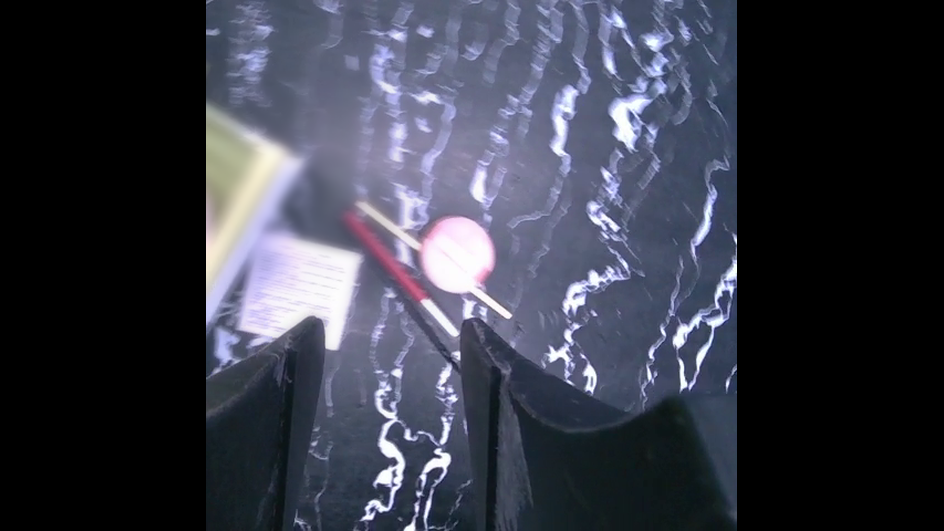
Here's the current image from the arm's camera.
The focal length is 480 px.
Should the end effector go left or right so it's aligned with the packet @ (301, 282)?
Left.
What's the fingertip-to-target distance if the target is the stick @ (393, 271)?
Approximately 228 millimeters.
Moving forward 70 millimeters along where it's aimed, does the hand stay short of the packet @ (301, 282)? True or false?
True.
